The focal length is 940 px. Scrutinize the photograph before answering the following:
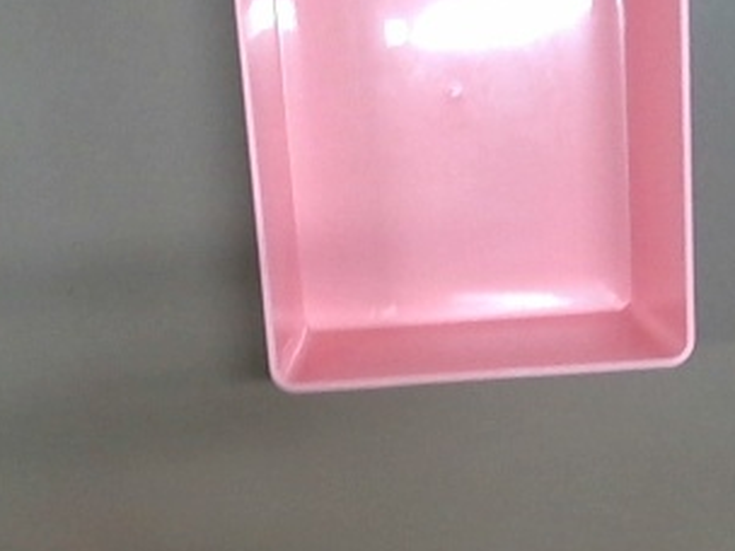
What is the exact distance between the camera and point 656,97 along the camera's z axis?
1.779 ft

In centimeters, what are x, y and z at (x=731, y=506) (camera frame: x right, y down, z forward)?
(25.3, 16.0, 64.9)

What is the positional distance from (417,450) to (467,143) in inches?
8.39

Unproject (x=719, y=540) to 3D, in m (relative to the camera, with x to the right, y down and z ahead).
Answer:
(0.246, 0.185, 0.654)

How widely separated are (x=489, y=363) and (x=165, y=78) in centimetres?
27.6

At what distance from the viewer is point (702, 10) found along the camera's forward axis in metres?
0.59

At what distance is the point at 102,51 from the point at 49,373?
0.729 ft

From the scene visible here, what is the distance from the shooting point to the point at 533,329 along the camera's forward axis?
60.0cm

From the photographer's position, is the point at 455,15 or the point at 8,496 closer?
the point at 455,15

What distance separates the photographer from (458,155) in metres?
0.61

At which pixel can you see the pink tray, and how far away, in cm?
(458, 78), 59.9 cm

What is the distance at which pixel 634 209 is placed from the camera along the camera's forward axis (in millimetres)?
604

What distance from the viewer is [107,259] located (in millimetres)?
630

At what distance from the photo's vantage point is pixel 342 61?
0.60 meters

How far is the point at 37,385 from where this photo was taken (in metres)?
0.65

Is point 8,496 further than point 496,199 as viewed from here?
Yes

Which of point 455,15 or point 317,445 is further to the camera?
point 317,445

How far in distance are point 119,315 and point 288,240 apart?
0.443ft
